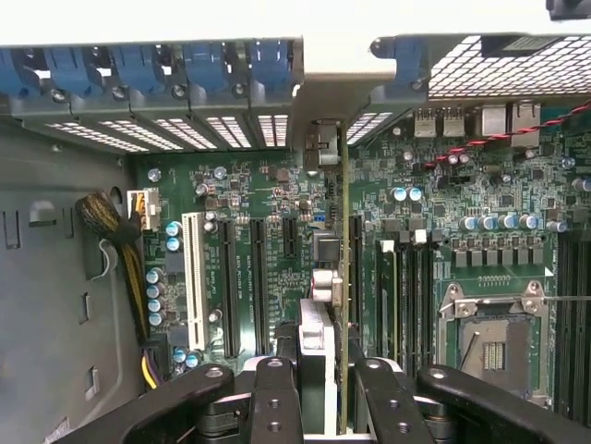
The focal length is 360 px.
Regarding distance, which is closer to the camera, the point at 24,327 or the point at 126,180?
the point at 24,327

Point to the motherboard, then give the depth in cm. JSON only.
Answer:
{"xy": [249, 200], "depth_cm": 23.4}

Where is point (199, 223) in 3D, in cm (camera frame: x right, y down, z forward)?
(-5.9, -0.2, 22.4)

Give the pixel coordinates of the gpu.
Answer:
(343,278)

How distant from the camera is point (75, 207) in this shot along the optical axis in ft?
0.565

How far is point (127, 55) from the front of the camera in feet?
0.354

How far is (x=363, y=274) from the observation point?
0.240 metres

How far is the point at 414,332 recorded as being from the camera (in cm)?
24.1

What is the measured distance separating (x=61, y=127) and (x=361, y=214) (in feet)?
0.554

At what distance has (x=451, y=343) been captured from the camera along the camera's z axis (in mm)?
244

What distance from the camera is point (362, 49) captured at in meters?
0.084

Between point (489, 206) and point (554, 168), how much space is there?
0.164 ft

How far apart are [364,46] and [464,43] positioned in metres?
0.065

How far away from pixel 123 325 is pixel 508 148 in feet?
0.881

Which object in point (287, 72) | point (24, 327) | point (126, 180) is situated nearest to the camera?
point (287, 72)

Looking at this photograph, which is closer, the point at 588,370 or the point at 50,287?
the point at 50,287

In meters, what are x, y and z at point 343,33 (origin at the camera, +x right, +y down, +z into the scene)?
(0.011, -0.044, 0.083)

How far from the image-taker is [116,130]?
0.498ft

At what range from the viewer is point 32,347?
0.141 metres
